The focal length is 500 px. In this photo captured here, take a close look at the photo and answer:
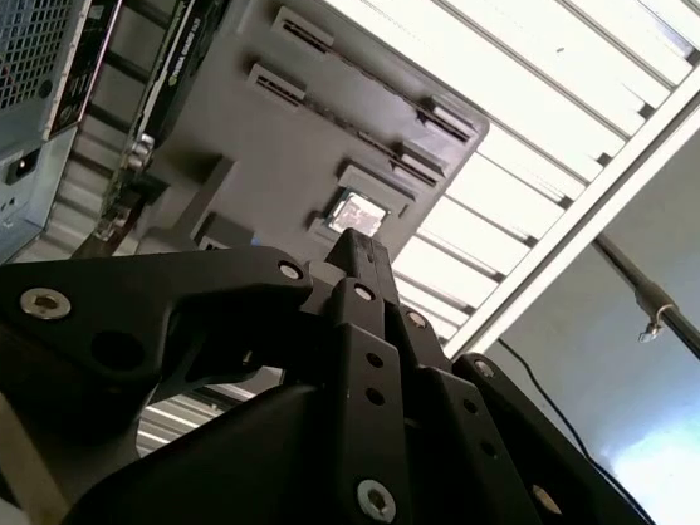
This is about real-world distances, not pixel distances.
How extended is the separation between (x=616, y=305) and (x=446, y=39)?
1337 mm

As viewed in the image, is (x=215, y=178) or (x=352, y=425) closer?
(x=352, y=425)

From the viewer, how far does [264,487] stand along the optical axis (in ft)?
0.212

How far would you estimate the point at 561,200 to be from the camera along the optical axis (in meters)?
0.383

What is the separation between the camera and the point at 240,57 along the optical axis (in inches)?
12.59

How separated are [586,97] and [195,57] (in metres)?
0.257

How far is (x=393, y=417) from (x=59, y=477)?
4.7 centimetres

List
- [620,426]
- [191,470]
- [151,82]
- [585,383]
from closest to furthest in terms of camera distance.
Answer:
[191,470] < [151,82] < [585,383] < [620,426]

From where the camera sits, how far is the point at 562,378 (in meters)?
1.576

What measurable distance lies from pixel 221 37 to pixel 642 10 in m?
0.267

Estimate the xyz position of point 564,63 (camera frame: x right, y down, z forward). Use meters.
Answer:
(0.143, -0.132, 0.332)

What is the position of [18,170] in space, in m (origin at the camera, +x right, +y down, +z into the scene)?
(-0.215, -0.060, 0.318)

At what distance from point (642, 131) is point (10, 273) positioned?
1.295ft

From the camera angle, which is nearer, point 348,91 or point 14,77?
point 14,77

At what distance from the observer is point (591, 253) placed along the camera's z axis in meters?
1.337

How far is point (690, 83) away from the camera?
33.8cm

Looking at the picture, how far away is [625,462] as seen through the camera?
1.799 metres

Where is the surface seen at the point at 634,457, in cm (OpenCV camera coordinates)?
(103.1, 71.0, 178.8)

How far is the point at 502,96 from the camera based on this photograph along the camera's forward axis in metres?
0.342

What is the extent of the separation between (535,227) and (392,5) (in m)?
0.197

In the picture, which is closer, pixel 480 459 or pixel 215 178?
pixel 480 459

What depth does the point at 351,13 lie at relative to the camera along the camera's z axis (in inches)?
12.36

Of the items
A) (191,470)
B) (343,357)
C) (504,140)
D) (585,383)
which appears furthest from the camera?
(585,383)
